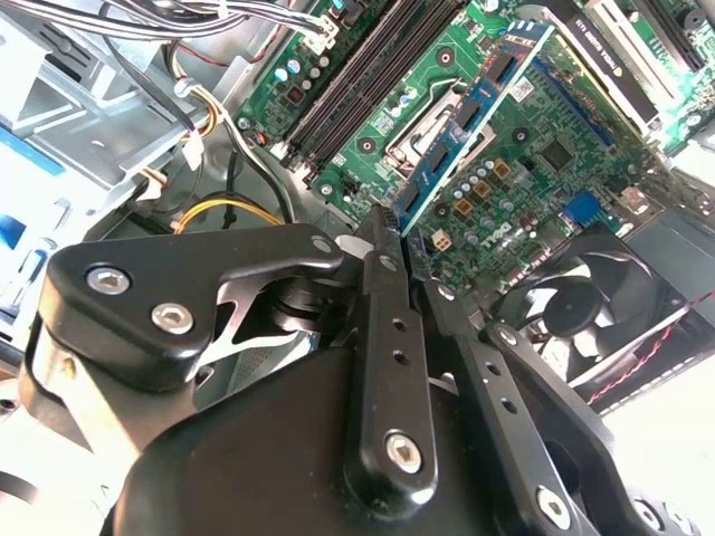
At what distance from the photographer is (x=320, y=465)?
0.215ft

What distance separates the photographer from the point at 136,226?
33.1cm

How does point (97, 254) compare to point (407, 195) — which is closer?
point (97, 254)

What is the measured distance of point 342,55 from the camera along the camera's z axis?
27.2cm

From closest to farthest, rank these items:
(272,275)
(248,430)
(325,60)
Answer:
(248,430) < (272,275) < (325,60)

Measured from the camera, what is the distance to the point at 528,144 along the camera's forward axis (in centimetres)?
30.5

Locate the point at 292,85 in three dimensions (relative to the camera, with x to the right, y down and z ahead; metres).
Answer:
(-0.041, -0.116, 0.285)

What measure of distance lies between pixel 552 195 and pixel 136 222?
0.312 metres

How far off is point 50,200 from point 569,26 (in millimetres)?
237

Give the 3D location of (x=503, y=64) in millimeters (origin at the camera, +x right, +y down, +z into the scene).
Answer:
(50, -68, 149)

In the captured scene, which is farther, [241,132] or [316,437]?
[241,132]

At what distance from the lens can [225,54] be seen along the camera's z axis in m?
0.290

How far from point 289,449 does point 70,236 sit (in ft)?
0.533

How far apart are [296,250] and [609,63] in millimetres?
198

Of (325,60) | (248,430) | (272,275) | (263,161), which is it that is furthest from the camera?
(263,161)

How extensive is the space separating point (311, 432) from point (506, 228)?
30.0 cm

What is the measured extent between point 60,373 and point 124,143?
0.153m

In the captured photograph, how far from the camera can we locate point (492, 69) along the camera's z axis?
15.4 cm

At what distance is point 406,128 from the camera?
297 millimetres

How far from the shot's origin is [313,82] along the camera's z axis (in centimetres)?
28.1

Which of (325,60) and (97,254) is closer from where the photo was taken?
(97,254)

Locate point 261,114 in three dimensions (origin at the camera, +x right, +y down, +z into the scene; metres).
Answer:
(-0.063, -0.101, 0.296)

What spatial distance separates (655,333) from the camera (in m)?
0.209
